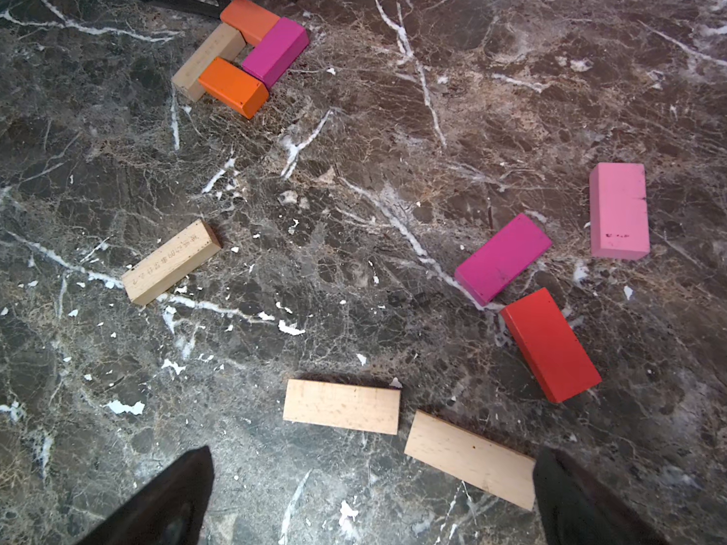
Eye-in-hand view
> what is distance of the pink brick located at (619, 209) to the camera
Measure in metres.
Somewhere near 0.219 m.
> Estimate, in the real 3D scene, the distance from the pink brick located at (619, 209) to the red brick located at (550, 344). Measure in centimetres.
Around 9.9 cm.
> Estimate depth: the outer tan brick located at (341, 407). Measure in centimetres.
Looks like 21.2 cm.
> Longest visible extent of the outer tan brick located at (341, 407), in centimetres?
Roughly 7.5 cm at its longest.
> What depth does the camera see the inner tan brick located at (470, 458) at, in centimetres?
Its depth is about 19.4 cm.
